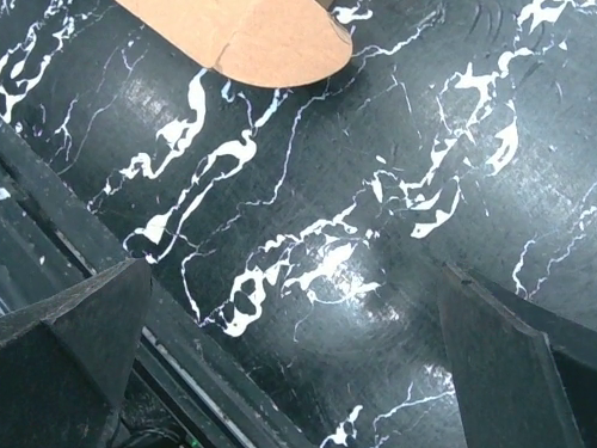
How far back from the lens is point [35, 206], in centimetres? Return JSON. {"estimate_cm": 37.1}
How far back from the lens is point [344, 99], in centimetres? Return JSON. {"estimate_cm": 29.4}
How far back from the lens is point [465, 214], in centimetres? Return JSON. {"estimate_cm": 27.2}
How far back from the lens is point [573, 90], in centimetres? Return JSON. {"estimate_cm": 25.4}
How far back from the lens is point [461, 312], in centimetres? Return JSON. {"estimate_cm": 12.7}
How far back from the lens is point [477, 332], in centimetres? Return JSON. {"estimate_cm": 11.5}
